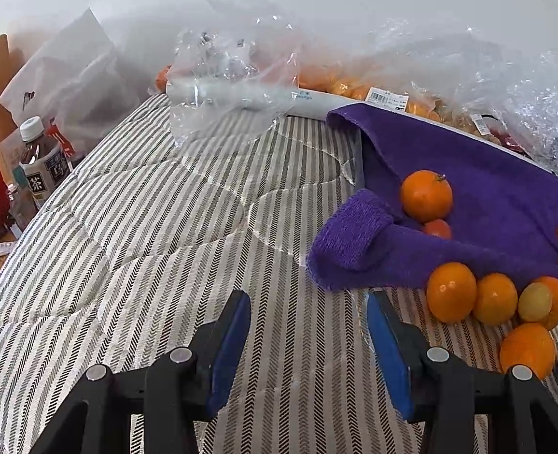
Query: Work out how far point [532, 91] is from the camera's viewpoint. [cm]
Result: 30.6 centimeters.
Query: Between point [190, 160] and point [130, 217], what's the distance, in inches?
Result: 3.3 inches.
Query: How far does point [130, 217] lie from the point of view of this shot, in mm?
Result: 194 millimeters.
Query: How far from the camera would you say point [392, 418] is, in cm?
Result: 11.5 centimeters.
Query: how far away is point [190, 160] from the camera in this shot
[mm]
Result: 254 millimeters.
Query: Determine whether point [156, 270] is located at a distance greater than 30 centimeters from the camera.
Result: No.
